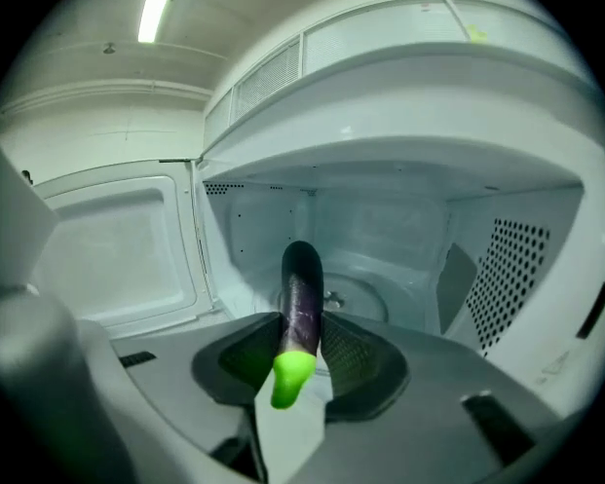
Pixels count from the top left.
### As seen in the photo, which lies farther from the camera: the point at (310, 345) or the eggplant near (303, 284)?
It would be the eggplant near (303, 284).

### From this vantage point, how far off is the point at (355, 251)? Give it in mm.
Around 338 mm.

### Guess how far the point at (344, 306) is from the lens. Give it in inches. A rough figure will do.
About 8 in from the camera.

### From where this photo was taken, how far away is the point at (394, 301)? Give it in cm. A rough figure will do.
Approximately 21 cm.

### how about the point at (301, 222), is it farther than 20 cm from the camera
yes

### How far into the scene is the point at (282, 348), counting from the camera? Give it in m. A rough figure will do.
The depth is 0.09 m.

